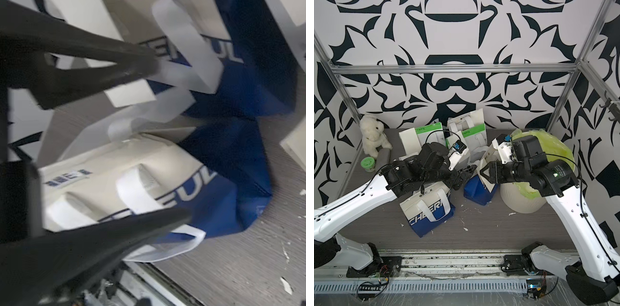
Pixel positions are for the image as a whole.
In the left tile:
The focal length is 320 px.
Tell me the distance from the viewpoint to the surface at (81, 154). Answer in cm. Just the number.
27.9
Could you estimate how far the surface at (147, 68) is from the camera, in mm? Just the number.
194
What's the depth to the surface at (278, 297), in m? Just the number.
0.393
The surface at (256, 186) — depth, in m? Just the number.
0.399
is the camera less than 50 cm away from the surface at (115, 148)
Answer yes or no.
Yes
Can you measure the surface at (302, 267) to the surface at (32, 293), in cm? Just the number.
33.9
